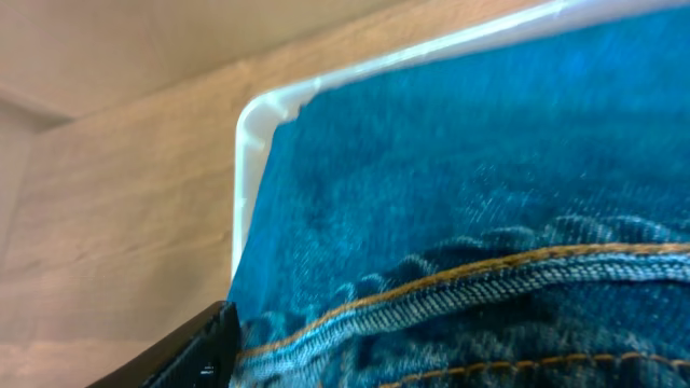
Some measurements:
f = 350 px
does point column 25, row 265 exceed 900 millimeters in distance from the camera
=> no
Give me the depth of point column 59, row 272. Tell me briefly.
=> Approximately 530 millimeters.
Which is farther away in this picture, point column 139, row 126 or point column 191, row 174? Tell me briefly.
=> Point column 139, row 126 lies farther out.
Compute the depth of point column 134, row 237 in camera coordinates. Tell me briefly.
=> 489 millimeters from the camera.
What's the distance to point column 107, row 262 from the camera position? Tell me briefly.
=> The depth is 496 millimeters.
What is the direct line distance between point column 191, row 174 and point column 139, row 126? Tell me briefly.
=> I get 162 millimeters.
From the camera, how far is point column 184, row 63? Tell me briefly.
=> It's 508 millimeters away.
